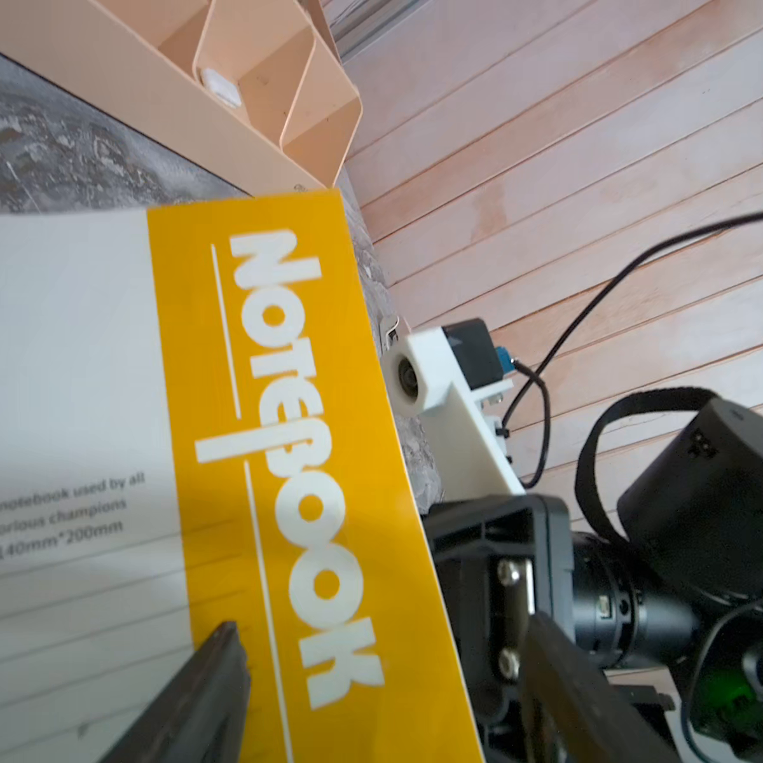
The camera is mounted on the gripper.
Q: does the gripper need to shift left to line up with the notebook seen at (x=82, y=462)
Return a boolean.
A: True
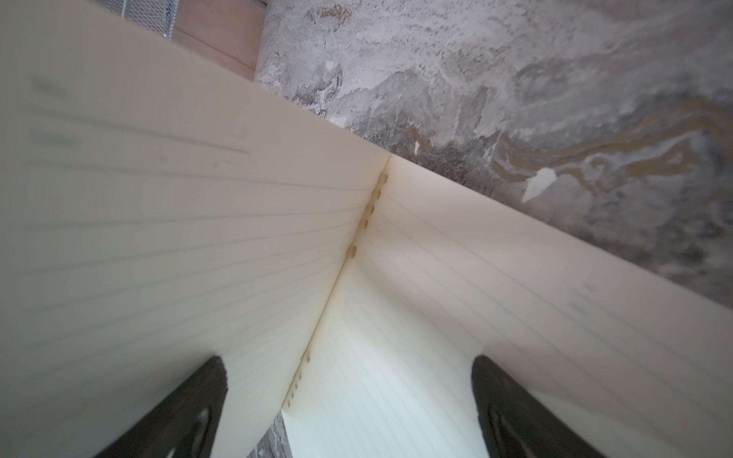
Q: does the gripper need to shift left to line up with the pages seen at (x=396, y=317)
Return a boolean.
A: False
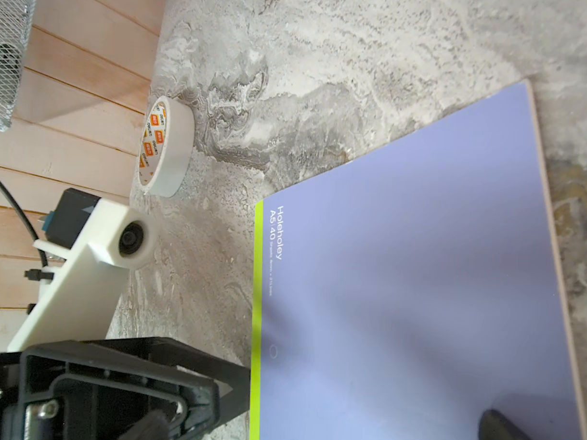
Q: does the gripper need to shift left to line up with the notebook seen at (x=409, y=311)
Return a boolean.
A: False
